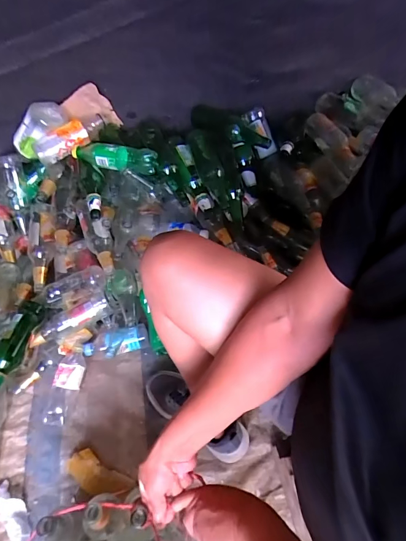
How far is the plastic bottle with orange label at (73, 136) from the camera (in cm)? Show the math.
Edge pixels: (38, 157), (104, 119)
Actual size ≈ 20.4 cm
Size in the image = sqrt((104 - 38)^2 + (157 - 119)^2) = 76 px
Focal length ≈ 350 px
Depth = focal length * actual size / size in the image = 350 * 20.4 / 76 = 93.9 cm
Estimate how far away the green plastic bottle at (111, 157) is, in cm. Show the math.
Edge pixels: (75, 153), (158, 162)
Actual size ≈ 21.5 cm
Size in the image = sqrt((158 - 75)^2 + (162 - 153)^2) = 83 px
Depth = focal length * actual size / size in the image = 350 * 21.5 / 83 = 90.7 cm
